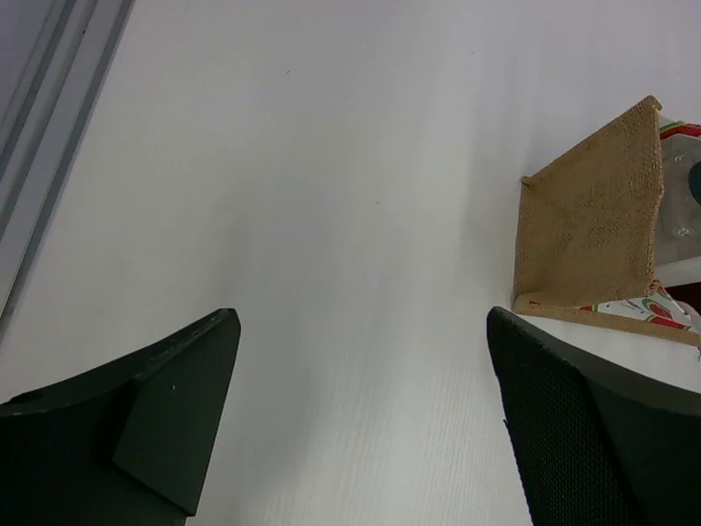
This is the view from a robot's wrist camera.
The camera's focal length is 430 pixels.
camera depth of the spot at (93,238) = 0.362 metres
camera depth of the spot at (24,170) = 0.372 metres
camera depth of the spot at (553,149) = 0.453 metres
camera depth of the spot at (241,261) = 0.378 metres
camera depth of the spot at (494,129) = 0.446 metres
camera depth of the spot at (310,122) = 0.415 metres
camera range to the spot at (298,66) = 0.426 metres
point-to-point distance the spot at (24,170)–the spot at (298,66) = 0.266 metres
